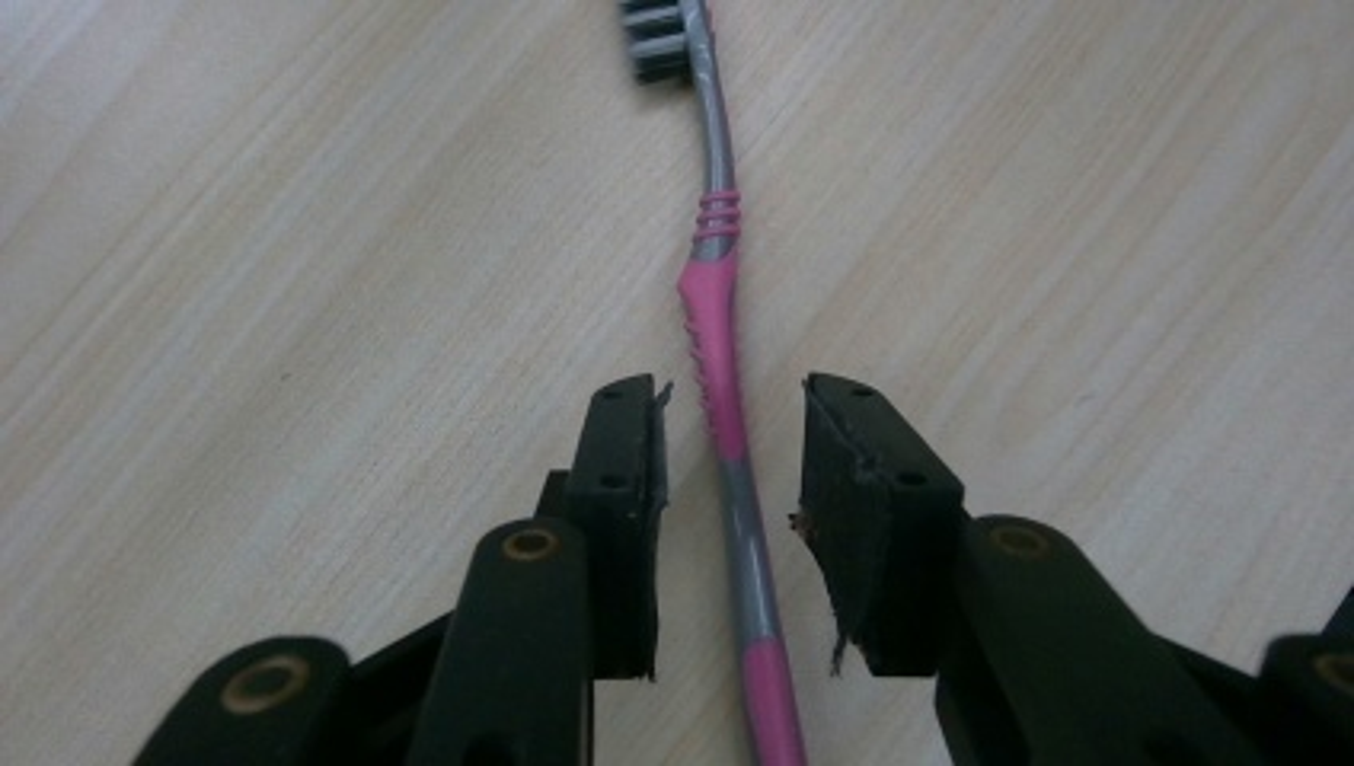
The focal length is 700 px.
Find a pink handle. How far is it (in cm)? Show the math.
Position in the image: (707, 276)
Opposite edges: (707, 264), (716, 449)
Size in pixels = √((716 - 707)² + (449 - 264)²) = 185 px
True size ≈ 3.5 cm
Depth = focal length × true size / size in pixels = 700 × 3.5 / 185 = 13.2 cm
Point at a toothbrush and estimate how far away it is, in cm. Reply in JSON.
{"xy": [669, 33], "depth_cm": 14.0}
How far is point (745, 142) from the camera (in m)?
0.141
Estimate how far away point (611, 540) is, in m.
0.074
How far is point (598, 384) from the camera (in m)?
0.136
